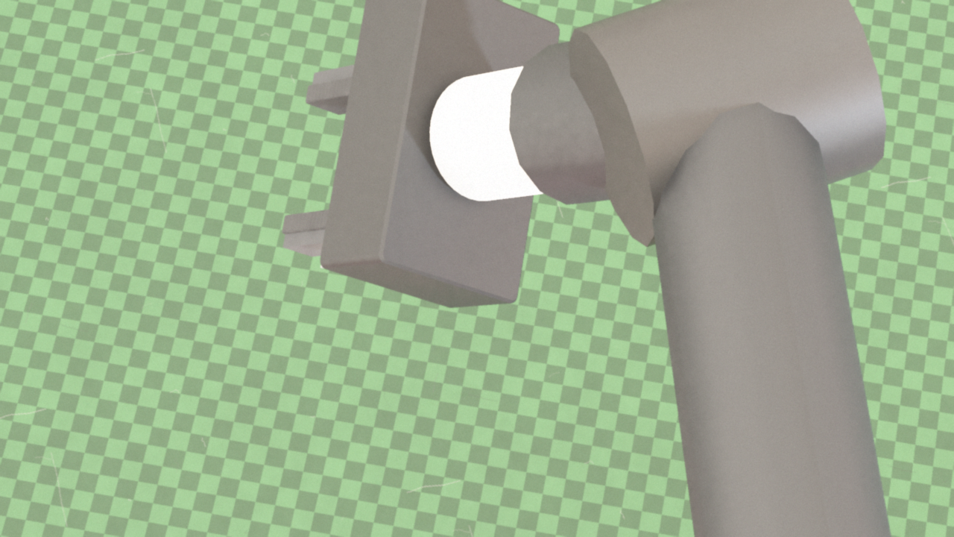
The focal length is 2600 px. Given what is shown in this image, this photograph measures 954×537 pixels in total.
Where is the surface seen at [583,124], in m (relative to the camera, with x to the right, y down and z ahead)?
(0.032, -0.044, 0.786)

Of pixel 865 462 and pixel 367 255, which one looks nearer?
pixel 865 462

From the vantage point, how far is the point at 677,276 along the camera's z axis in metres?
0.726

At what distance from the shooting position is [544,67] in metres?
0.808

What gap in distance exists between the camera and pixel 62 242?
83.33 inches

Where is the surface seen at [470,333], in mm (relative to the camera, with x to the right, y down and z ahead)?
(-5, 52, 2082)

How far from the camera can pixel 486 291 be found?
0.868 m

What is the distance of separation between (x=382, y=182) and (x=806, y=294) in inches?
7.46

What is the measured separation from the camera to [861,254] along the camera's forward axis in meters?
2.114

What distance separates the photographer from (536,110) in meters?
0.803

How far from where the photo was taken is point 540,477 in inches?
79.90

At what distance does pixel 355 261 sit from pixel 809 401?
212 millimetres

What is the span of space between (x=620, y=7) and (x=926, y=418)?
0.443 m

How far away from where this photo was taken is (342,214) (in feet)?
2.835

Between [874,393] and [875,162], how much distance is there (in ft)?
4.297

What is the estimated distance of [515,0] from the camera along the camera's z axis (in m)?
2.217

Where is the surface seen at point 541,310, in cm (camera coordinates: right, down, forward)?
(5.2, 3.4, 209.1)

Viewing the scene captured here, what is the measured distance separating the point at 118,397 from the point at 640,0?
1.839ft

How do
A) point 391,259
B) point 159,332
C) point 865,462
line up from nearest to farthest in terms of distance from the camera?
point 865,462 → point 391,259 → point 159,332

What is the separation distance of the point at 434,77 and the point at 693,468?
0.693ft

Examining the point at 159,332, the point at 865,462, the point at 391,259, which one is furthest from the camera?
the point at 159,332

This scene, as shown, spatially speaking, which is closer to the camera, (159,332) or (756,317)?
(756,317)
